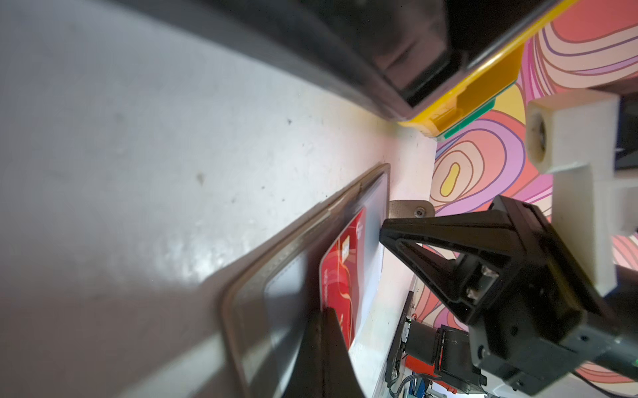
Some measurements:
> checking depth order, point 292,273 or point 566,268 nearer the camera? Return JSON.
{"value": "point 292,273"}
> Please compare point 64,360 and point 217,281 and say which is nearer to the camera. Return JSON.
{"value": "point 64,360"}
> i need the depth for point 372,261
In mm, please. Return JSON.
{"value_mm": 163}
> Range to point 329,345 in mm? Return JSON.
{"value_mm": 71}
